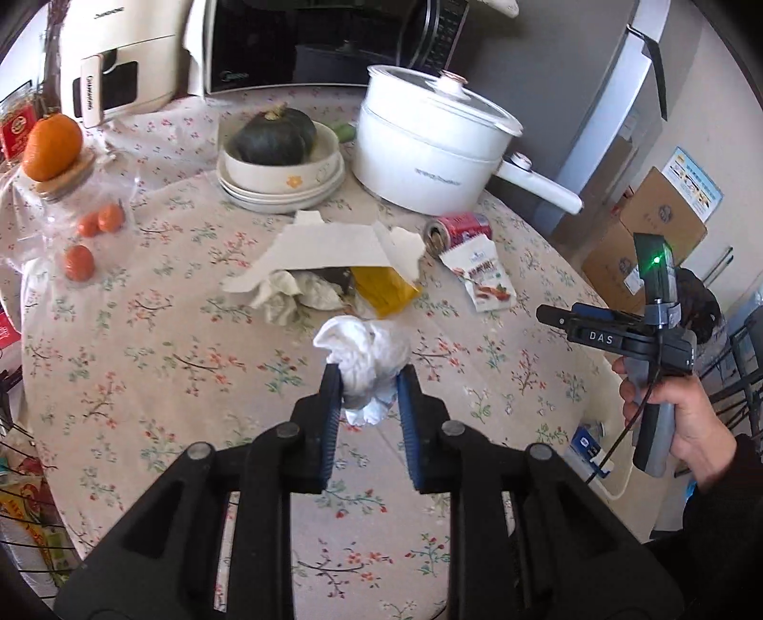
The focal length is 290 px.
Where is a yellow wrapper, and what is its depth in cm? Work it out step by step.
Pixel: (382, 287)
Edge pixels: (365, 298), (396, 271)
Apparent size = √((396 - 365)² + (298 - 271)²) = 41 px
Physical size ≈ 4.1 cm
Distance = focal length · physical size / apparent size = 290 · 4.1 / 41 = 29.0 cm
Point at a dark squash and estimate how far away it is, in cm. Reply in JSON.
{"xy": [279, 136], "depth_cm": 28.4}
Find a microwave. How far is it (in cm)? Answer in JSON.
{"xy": [292, 55], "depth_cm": 31.1}
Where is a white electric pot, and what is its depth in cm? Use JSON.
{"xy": [430, 143], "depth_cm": 30.9}
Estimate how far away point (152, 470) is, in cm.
15.1
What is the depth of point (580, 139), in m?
0.41
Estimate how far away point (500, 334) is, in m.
0.31
